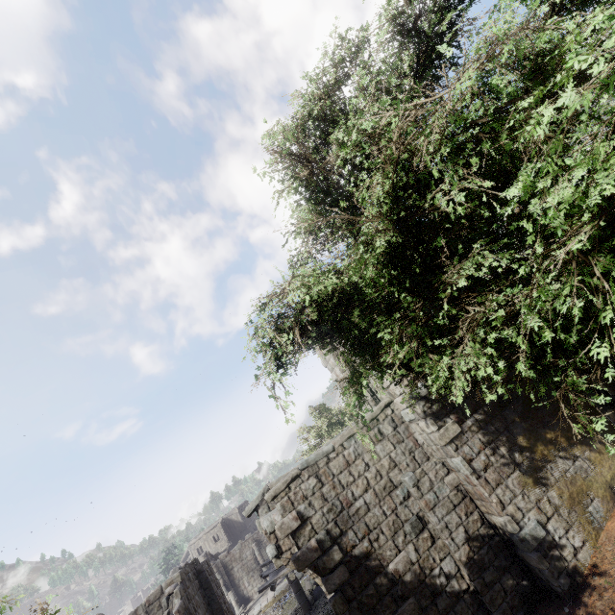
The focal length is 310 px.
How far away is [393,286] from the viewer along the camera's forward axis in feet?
15.0

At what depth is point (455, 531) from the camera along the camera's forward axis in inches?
333

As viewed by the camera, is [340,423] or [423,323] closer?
[423,323]

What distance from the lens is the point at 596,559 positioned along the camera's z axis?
292 inches

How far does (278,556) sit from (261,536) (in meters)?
26.3

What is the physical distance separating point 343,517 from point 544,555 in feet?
16.2

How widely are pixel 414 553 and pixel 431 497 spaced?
1.49 m

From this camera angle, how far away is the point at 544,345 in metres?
3.93

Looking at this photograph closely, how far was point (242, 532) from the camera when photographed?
142ft

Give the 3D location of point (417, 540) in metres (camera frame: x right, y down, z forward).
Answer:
(3.06, 6.49, 8.56)

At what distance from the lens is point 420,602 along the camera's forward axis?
7.96 metres

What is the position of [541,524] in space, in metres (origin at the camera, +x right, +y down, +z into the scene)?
(5.96, 5.52, 7.83)

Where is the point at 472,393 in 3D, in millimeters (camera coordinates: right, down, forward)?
(4966, 2591, 9266)

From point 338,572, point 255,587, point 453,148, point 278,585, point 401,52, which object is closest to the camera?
point 453,148

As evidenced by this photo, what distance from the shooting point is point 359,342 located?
6.48 m

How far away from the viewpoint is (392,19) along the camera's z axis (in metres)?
4.70

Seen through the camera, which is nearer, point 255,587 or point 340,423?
point 340,423

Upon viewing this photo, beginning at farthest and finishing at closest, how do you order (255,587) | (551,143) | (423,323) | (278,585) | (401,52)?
(255,587), (278,585), (401,52), (423,323), (551,143)

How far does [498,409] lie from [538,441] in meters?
1.26

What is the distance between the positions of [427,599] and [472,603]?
1196 millimetres

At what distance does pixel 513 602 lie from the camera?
7867 mm

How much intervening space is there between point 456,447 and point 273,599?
2726 cm
